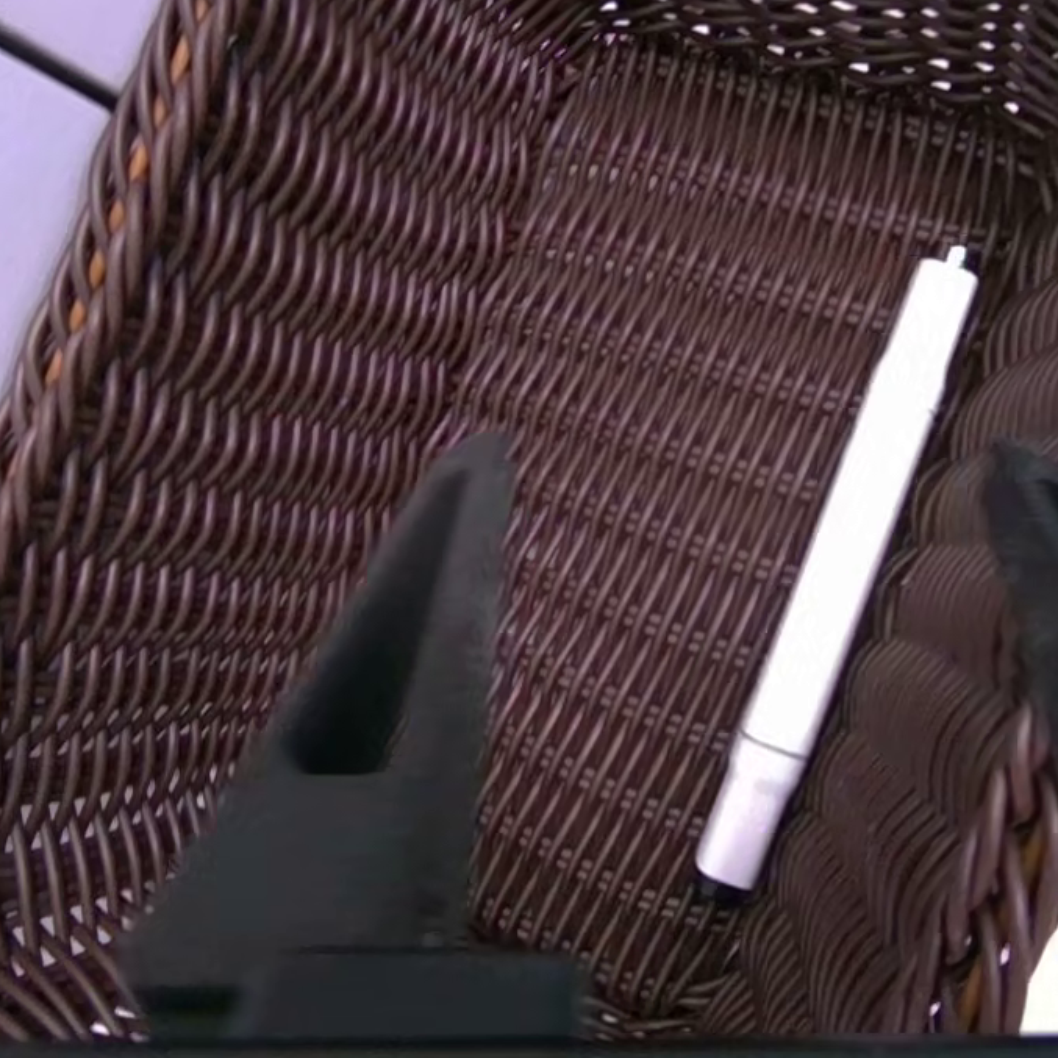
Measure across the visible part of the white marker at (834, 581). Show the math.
True size ≈ 16.0 cm
Edge pixels: (718, 887), (961, 247)
Apparent size = √((961 − 718)² + (887 − 247)²) = 685 px
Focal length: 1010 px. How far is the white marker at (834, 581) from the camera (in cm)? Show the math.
Depth = focal length × true size / apparent size = 1010 × 16.0 / 685 = 23.6 cm
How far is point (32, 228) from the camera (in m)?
0.19
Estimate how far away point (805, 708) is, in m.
0.24
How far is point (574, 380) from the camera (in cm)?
26.4
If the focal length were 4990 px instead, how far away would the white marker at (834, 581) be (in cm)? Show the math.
Depth = focal length × true size / apparent size = 4990 × 16.0 / 685 = 116.6 cm
